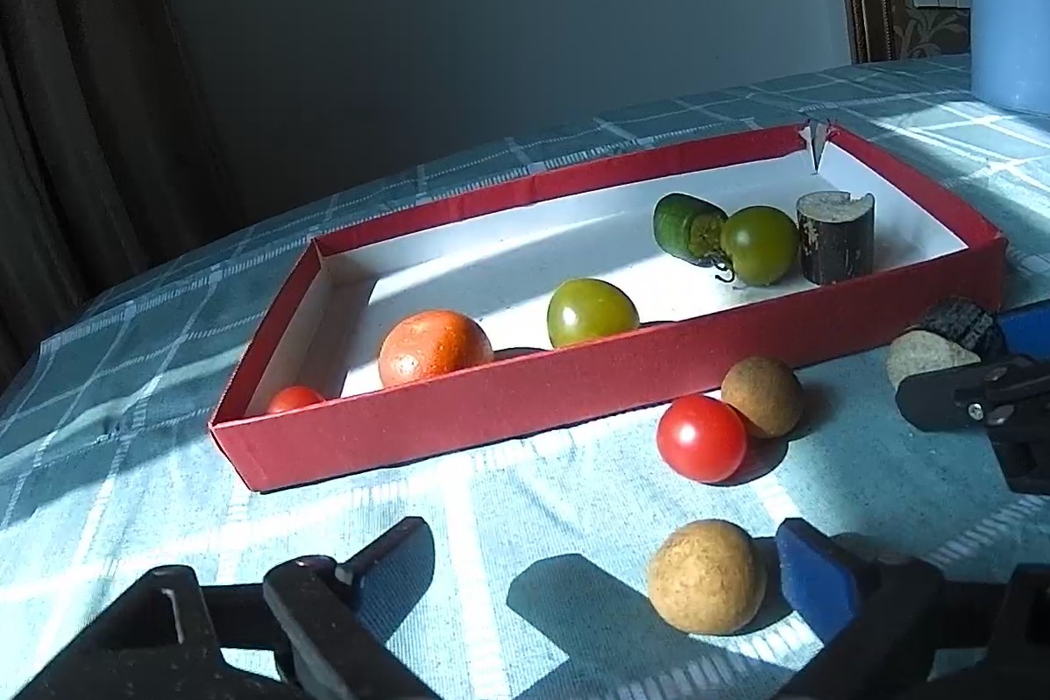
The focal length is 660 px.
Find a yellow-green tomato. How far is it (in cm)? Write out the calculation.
Location: (592, 313)
Endpoints: (546, 318), (630, 299)
Size in the image = √((630 − 546)² + (318 − 299)²) = 86 px
Real size ≈ 3.2 cm
Distance from the camera = focal length × real size / size in the image = 660 × 3.2 / 86 = 24.6 cm
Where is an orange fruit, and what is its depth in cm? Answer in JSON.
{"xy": [434, 348], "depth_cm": 22.7}
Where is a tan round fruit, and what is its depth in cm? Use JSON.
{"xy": [705, 577], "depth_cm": 14.1}
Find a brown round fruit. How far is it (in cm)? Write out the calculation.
Location: (762, 398)
Endpoints: (736, 362), (793, 429)
Size in the image = √((793 − 736)² + (429 − 362)²) = 88 px
Real size ≈ 2.8 cm
Distance from the camera = focal length × real size / size in the image = 660 × 2.8 / 88 = 21.0 cm
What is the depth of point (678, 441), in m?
0.190
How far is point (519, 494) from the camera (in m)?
0.207
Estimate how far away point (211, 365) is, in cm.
32.7
